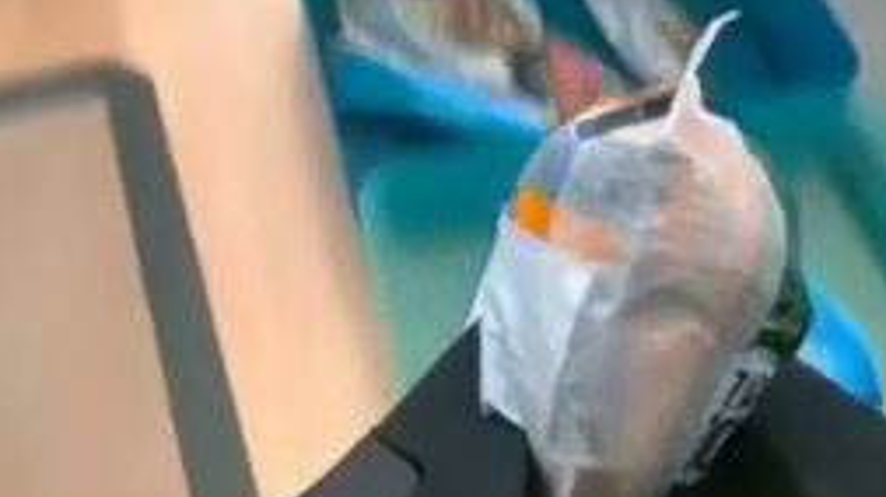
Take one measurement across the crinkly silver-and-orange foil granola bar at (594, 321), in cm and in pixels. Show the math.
Actual size ≈ 2.2 cm
Opposite edges: (482, 351), (790, 270)
Size in pixels = √((790 - 482)² + (351 - 270)²) = 318 px
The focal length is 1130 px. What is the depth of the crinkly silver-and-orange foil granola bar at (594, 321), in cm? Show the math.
Depth = focal length × actual size / size in pixels = 1130 × 2.2 / 318 = 7.8 cm
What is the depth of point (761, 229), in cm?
7.8
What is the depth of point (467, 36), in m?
0.586
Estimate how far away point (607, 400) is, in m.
0.077
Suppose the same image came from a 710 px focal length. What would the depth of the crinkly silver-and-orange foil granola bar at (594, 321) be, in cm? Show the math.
Depth = focal length × actual size / size in pixels = 710 × 2.2 / 318 = 4.9 cm
